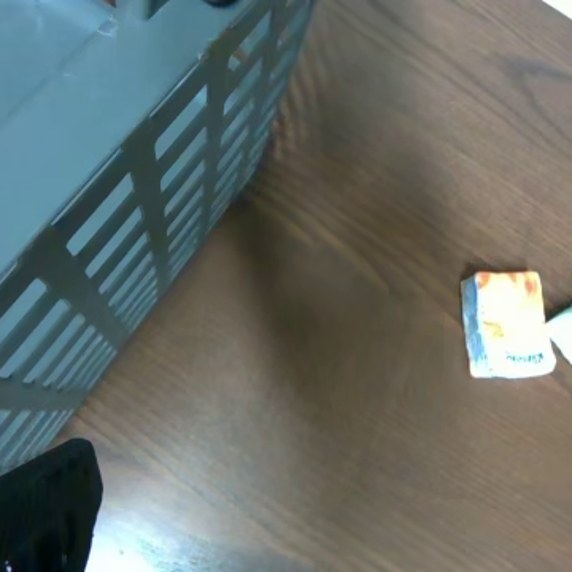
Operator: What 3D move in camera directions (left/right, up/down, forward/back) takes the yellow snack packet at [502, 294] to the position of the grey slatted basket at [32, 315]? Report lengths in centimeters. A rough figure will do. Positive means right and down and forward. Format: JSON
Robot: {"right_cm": -20, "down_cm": 0, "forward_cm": -23}
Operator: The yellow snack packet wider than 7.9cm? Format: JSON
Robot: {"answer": false}
